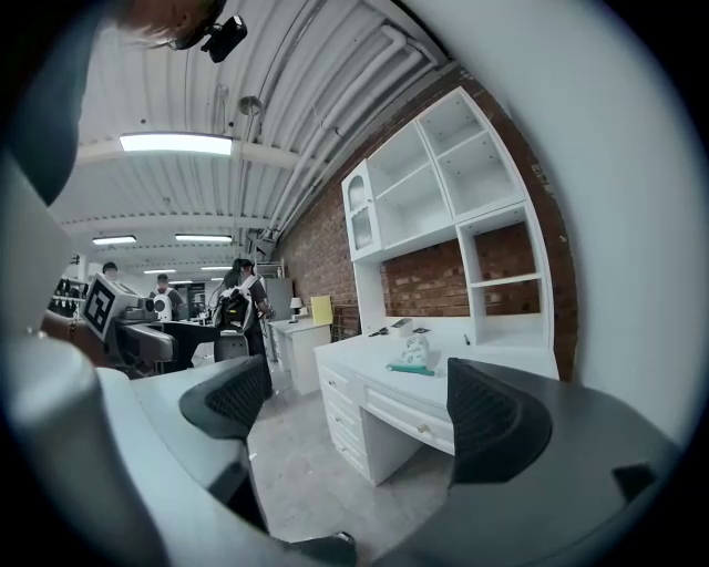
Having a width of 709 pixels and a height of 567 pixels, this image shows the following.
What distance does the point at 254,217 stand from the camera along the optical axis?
3.152m

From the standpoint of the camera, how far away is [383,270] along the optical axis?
1346 millimetres

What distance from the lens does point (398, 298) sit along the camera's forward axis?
1246mm

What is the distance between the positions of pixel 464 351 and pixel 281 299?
2.962 metres

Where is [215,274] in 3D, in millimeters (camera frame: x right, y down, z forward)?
(-3434, -193, 3454)

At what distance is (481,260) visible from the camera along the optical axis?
0.771 meters

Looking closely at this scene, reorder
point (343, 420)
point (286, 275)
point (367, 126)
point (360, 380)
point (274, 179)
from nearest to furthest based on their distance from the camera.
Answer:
point (360, 380)
point (343, 420)
point (367, 126)
point (274, 179)
point (286, 275)

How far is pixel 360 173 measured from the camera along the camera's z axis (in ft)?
3.331

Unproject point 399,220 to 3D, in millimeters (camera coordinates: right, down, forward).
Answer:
(304, -407, 1057)

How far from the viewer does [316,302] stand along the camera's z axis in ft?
6.353

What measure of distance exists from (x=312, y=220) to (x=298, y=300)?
135.6cm

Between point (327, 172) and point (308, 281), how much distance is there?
159.7cm

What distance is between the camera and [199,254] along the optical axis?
3215mm

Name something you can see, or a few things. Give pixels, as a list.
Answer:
- ceiling strip light (173, 143)

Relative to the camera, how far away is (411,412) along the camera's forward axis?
377 millimetres

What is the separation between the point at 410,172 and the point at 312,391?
7.292 ft

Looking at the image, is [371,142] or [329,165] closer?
[371,142]

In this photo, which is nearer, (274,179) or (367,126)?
(367,126)
